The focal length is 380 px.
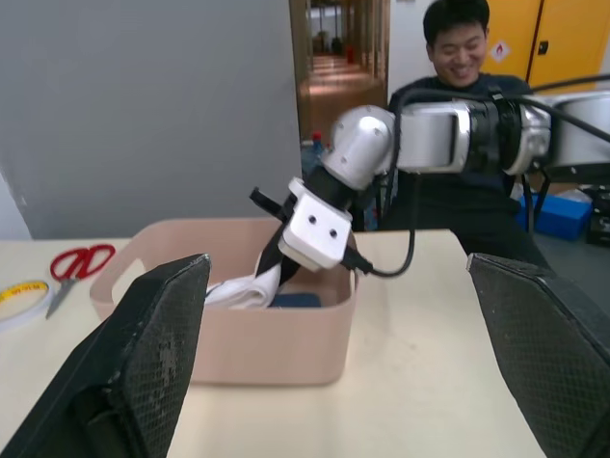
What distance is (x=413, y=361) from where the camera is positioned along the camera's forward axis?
0.37m

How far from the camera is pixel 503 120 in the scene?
31.0 cm

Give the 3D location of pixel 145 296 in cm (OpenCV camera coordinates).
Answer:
(-3.0, 1.3, 7.0)

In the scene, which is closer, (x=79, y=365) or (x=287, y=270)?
(x=79, y=365)

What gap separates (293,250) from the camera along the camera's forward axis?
0.29 meters

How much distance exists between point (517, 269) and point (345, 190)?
253 millimetres

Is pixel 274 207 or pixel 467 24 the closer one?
pixel 274 207

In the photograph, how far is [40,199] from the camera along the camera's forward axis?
2.567ft

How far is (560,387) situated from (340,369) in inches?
11.75

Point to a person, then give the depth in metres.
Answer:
(469, 55), 0.931 metres

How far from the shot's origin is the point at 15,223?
2.644 feet

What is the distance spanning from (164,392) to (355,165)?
277mm

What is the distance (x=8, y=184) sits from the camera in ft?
2.54

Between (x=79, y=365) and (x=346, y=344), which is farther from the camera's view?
(x=346, y=344)

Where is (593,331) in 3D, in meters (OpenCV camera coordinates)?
(0.048, 0.017, 0.061)

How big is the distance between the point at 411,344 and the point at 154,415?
0.36m

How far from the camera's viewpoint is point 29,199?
784mm

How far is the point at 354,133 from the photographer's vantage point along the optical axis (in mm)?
320
